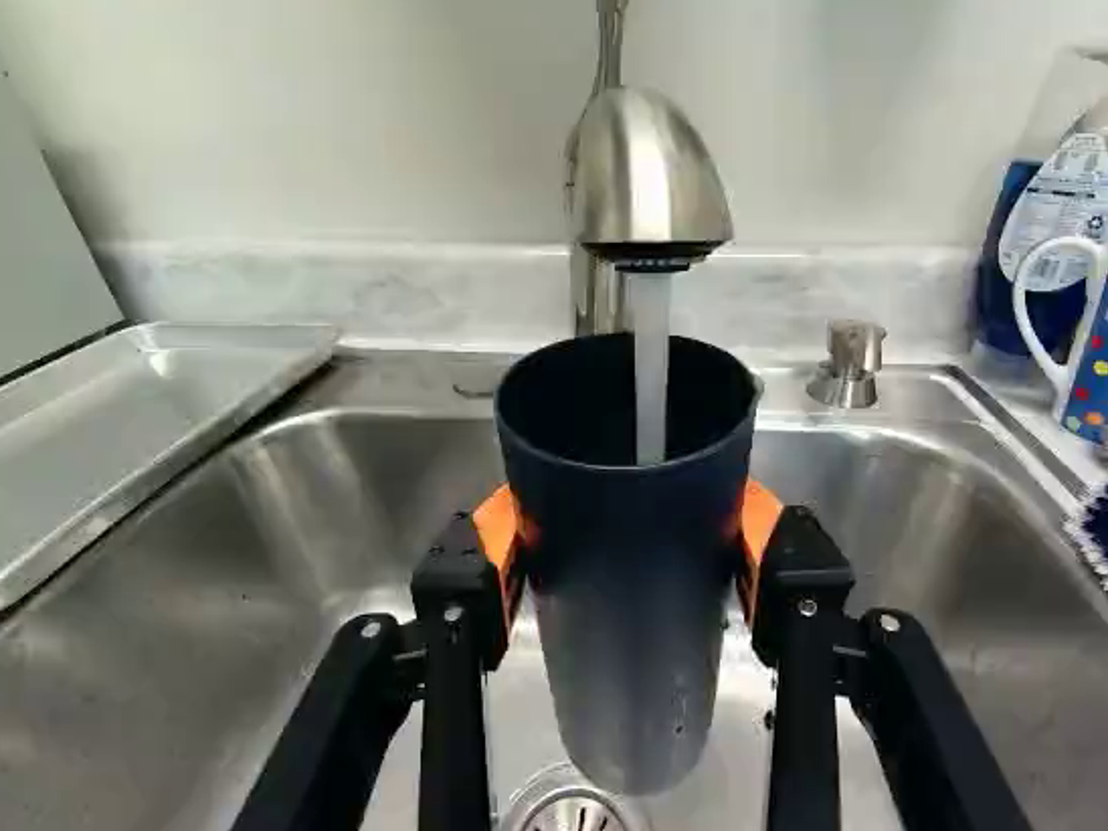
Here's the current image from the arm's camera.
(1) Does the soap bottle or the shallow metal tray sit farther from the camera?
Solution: shallow metal tray
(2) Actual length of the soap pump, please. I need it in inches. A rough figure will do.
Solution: 3
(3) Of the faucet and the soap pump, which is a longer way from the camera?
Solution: soap pump
